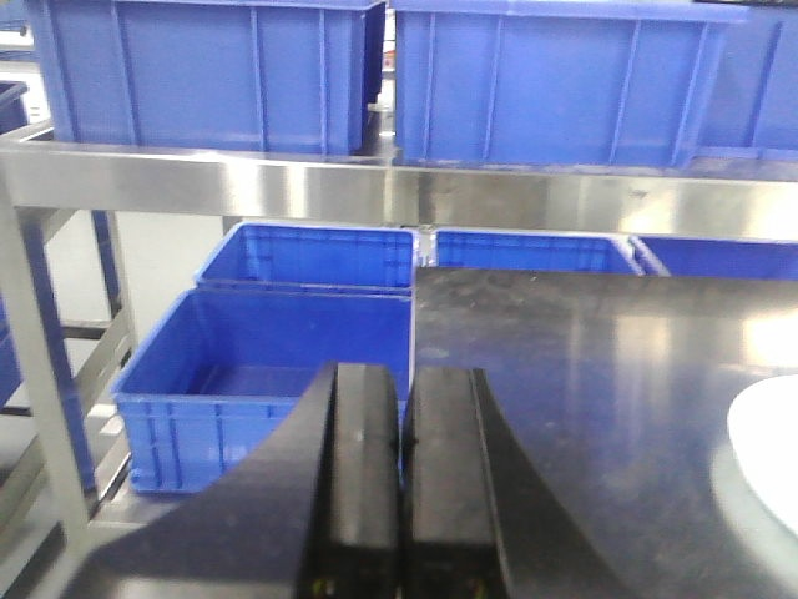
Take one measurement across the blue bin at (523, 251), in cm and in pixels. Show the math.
True span ≈ 46.6 cm
Opposite edges: (436, 247), (632, 256)
Span in the image = √((632 − 436)² + (256 − 247)²) = 196 px
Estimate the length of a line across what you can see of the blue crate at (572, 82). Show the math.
True span ≈ 31.7 cm
Opposite edges: (397, 80), (711, 85)
Span in the image = √((711 − 397)² + (85 − 80)²) = 314 px
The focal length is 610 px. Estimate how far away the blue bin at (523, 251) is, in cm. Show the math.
Depth = focal length × true span / span in the image = 610 × 46.6 / 196 = 145.0 cm
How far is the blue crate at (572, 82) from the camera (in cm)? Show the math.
Depth = focal length × true span / span in the image = 610 × 31.7 / 314 = 61.6 cm
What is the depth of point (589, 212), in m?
0.609
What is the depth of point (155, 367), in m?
0.940
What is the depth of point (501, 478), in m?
0.086
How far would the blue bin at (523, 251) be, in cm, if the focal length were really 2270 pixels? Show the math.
Depth = focal length × true span / span in the image = 2270 × 46.6 / 196 = 539.7 cm
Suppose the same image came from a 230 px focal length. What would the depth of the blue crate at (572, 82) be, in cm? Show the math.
Depth = focal length × true span / span in the image = 230 × 31.7 / 314 = 23.2 cm
